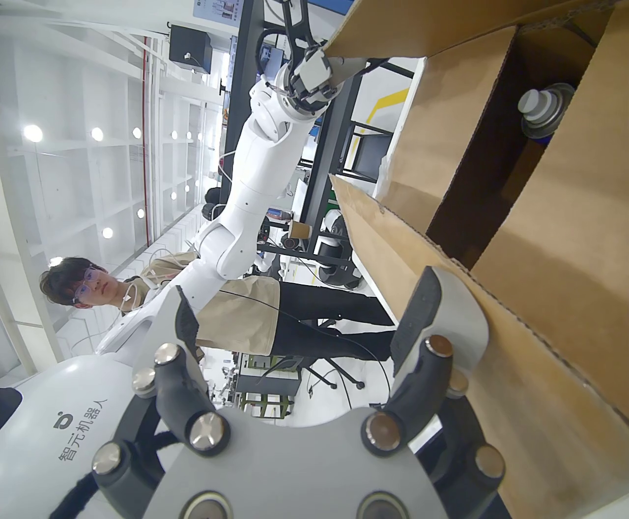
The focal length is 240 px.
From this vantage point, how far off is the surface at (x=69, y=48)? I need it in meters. 2.598m.
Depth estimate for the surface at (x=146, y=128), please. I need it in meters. 4.109m.
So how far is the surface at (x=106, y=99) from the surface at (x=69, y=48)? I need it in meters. 0.909m.
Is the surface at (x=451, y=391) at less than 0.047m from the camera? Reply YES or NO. NO.
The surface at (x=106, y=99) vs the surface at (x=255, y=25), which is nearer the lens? The surface at (x=255, y=25).
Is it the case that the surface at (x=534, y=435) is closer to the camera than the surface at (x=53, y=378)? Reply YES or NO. YES.
